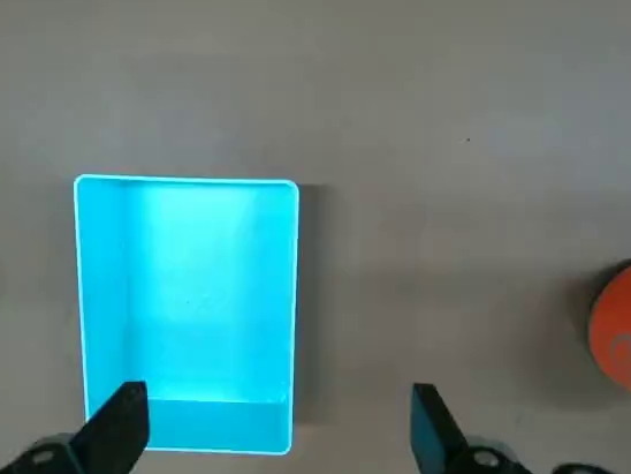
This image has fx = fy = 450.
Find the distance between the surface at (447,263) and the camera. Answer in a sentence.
From the viewpoint of this photo, the surface at (447,263) is 59.0 centimetres away.
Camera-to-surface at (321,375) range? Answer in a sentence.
Relative to the camera, the surface at (321,375) sits at a depth of 60.9 centimetres.
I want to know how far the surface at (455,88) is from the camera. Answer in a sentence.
The distance from the camera to the surface at (455,88) is 55.7 centimetres.
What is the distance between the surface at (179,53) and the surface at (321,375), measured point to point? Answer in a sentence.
Going straight from the surface at (179,53) to the surface at (321,375) covers 45.4 centimetres.
